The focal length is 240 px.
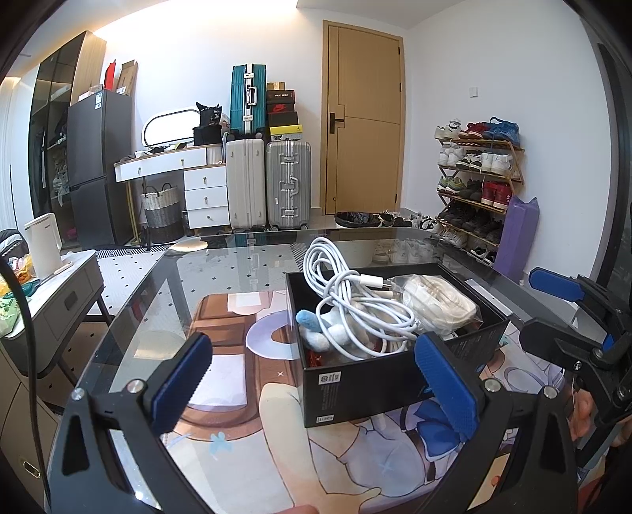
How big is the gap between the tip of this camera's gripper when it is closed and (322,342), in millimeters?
23

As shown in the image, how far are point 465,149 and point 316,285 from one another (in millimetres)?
1799

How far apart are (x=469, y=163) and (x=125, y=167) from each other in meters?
2.55

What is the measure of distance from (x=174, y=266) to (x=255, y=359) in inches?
11.50

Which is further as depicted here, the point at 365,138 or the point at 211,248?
the point at 365,138

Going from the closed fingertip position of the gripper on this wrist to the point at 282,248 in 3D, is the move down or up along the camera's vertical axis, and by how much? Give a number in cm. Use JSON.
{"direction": "up", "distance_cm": 6.3}

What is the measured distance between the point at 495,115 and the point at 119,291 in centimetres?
270.5

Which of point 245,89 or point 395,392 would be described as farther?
point 245,89

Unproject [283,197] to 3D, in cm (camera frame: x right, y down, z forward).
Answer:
(-23.8, -50.1, 180.8)

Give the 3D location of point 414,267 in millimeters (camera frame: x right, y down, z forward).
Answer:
(112, 6, 256)

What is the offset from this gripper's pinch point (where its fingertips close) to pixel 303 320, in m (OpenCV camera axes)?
(-0.006, 0.001, 0.018)

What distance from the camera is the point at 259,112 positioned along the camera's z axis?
5.087ft

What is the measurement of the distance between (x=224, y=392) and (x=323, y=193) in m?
2.35

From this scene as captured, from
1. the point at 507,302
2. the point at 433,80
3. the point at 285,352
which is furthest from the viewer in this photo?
the point at 433,80

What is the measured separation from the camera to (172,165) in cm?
151.5

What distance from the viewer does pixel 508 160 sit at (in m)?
1.00

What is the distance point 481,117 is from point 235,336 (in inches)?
80.34

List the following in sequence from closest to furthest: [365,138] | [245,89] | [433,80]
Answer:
[245,89] → [433,80] → [365,138]

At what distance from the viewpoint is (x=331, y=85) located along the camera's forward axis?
1.89 m

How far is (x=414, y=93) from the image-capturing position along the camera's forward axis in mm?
1899

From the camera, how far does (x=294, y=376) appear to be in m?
0.20

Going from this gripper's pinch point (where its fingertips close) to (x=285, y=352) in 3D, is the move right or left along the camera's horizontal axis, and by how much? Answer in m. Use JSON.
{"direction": "left", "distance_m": 0.028}

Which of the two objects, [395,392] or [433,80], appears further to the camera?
[433,80]

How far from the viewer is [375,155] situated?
7.572ft

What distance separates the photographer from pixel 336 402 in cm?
14.3

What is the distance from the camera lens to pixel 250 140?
62.57 inches

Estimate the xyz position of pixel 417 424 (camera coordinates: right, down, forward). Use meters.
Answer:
(0.082, 0.129, 0.149)
